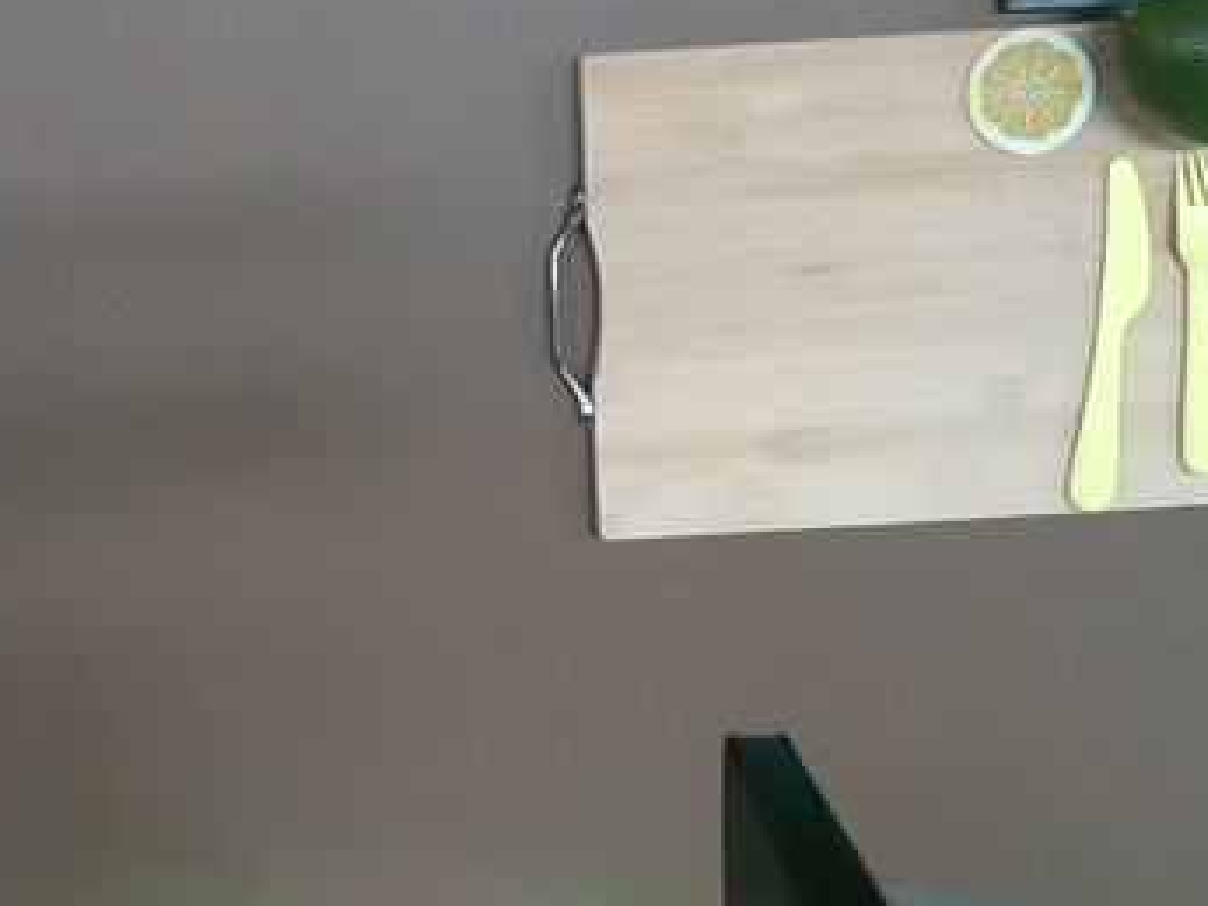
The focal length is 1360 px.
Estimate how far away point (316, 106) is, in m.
0.633
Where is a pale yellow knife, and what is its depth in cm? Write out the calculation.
Location: (1097, 446)
Edges: (1093, 510), (1136, 170)
Size in the image = √((1136 − 1093)² + (510 − 170)²) = 343 px
True size ≈ 16.6 cm
Depth = focal length × true size ÷ size in the image = 1360 × 16.6 ÷ 343 = 65.8 cm
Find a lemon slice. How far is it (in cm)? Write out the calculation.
Location: (1027, 96)
Edges: (968, 92), (1094, 92)
Size in the image = 1094 − 968 = 126 px
True size ≈ 5.8 cm
Depth = focal length × true size ÷ size in the image = 1360 × 5.8 ÷ 126 = 62.6 cm
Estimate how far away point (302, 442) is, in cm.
66.6
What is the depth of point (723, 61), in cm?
62.1
